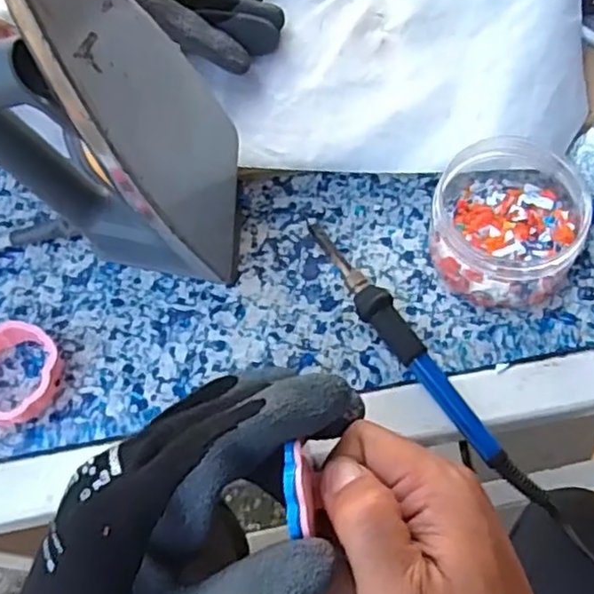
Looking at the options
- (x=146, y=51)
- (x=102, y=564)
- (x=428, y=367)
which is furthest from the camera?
(x=428, y=367)

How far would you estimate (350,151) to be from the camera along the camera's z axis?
1.477 feet

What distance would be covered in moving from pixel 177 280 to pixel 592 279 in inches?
10.26

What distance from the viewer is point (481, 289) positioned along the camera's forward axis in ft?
1.322

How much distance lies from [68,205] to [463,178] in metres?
0.248

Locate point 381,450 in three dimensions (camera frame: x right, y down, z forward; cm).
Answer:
(3.3, 5.9, 26.6)

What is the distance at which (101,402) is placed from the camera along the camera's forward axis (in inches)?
16.02

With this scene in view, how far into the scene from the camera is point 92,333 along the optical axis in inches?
16.81

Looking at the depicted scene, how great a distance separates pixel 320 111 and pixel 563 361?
0.229 meters

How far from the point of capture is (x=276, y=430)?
9.92 inches

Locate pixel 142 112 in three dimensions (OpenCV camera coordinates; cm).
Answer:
(-7.2, -8.6, 32.1)

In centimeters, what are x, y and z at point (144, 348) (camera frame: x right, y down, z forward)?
(-9.0, 3.0, 42.0)

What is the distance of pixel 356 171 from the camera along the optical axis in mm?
448

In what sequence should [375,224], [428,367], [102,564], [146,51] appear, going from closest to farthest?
[102,564] < [146,51] < [428,367] < [375,224]

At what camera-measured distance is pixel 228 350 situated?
0.415 m

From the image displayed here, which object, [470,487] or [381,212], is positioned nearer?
[470,487]

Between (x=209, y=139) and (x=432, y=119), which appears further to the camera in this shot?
(x=432, y=119)

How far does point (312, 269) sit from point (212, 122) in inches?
4.28

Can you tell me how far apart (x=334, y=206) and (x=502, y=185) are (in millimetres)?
111

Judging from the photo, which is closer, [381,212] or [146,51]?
[146,51]

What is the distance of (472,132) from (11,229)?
1.009 feet

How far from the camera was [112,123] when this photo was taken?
298mm

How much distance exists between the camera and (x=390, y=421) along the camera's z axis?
391 mm
